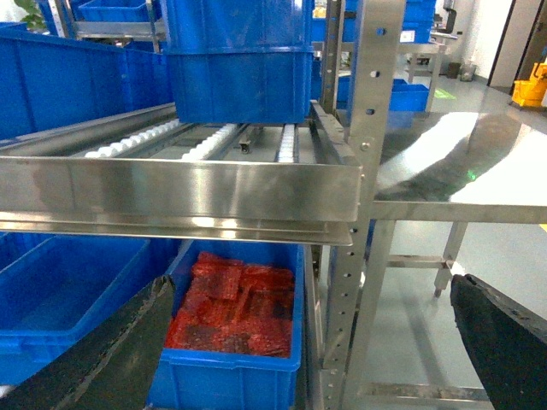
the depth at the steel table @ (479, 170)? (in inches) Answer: Depth: 27.9 inches.
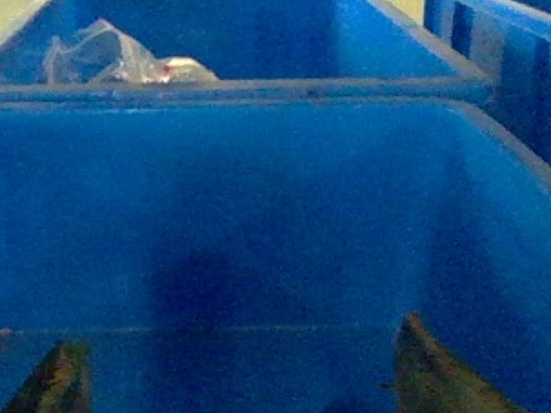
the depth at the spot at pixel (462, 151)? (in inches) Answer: Depth: 16.2 inches.
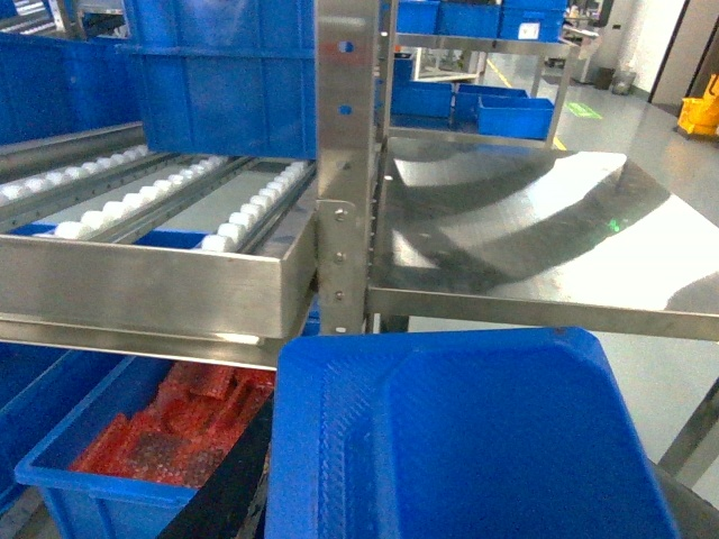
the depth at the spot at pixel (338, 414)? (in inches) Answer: Depth: 2.5 inches.
